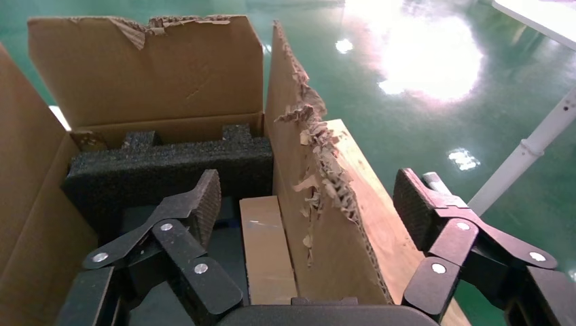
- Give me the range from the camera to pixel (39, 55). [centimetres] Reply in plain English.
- About 31.7 cm.
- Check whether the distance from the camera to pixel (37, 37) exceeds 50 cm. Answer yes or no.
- no
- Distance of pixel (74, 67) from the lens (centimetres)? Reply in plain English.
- Close to 33.5 cm.
